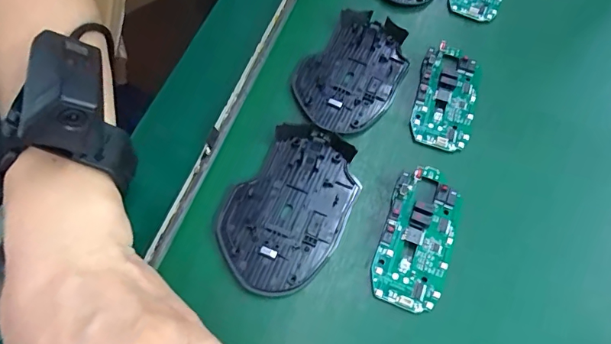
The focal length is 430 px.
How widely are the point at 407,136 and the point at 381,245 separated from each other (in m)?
0.09

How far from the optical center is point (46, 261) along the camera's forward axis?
19.7 cm

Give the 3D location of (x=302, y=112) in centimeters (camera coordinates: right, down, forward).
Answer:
(-0.3, -4.4, 31.6)

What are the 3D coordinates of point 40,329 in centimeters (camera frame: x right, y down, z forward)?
(-11.2, 6.6, 18.1)

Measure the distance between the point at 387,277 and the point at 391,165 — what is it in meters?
0.08

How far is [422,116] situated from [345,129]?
0.06 m

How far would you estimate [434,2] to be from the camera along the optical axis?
1.246 feet

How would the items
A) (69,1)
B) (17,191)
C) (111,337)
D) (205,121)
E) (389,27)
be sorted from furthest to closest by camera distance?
1. (389,27)
2. (205,121)
3. (69,1)
4. (17,191)
5. (111,337)

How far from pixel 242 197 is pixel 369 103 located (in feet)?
0.40

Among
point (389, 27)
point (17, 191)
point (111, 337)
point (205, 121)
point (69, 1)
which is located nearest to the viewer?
point (111, 337)

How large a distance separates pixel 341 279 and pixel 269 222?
58 millimetres

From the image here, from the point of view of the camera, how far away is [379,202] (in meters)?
0.29

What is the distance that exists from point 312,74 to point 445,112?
0.347 feet

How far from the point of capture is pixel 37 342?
178 mm

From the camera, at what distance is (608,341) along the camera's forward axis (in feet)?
1.21

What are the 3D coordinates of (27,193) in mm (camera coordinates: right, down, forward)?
(-134, 11, 206)

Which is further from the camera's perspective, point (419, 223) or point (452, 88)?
point (452, 88)

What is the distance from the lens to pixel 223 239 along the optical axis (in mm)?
267

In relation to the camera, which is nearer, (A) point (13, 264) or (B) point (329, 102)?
(A) point (13, 264)

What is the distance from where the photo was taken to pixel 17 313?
187 mm

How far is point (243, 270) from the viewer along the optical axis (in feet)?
0.86

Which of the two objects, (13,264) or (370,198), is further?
(370,198)

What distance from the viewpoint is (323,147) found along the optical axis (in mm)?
304
